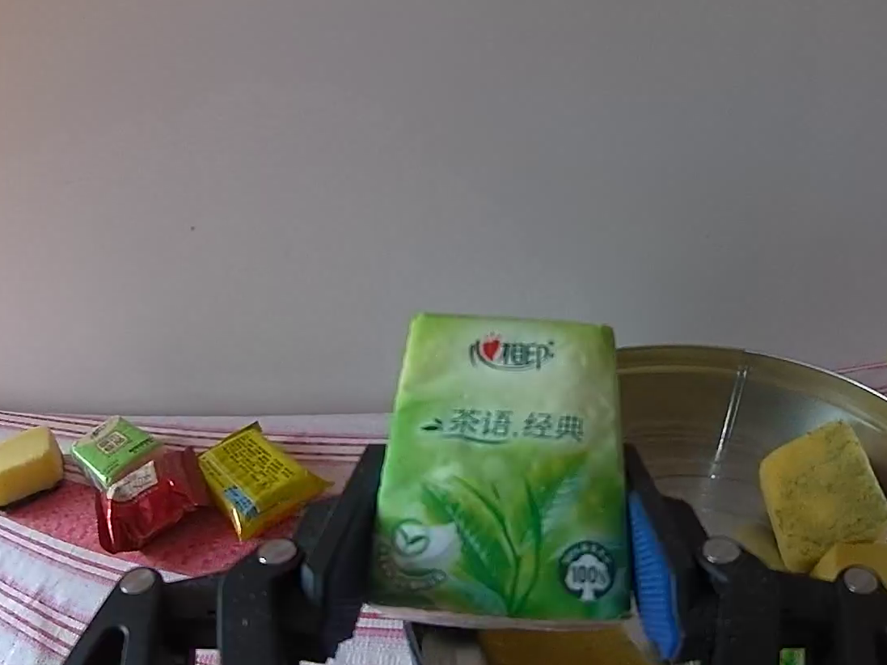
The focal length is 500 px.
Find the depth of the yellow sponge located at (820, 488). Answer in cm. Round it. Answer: Approximately 20 cm.
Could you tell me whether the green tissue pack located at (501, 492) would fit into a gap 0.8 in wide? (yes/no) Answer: No.
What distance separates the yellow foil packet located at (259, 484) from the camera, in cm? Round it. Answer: Approximately 23 cm.
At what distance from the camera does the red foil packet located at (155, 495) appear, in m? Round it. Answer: Approximately 0.20 m.
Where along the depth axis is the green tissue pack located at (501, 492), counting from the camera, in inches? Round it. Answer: Approximately 4 in.
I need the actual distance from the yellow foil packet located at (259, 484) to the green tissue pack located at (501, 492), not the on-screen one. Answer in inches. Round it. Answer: Approximately 8 in.
